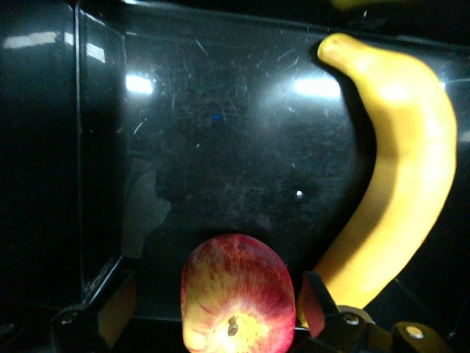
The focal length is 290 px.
**Need the left-right offset of the apple at column 236, row 294 wrt the fingertips.**
1.0 centimeters to the right.

**For this image, determine the depth of the apple at column 236, row 294.**
14.2 centimeters.

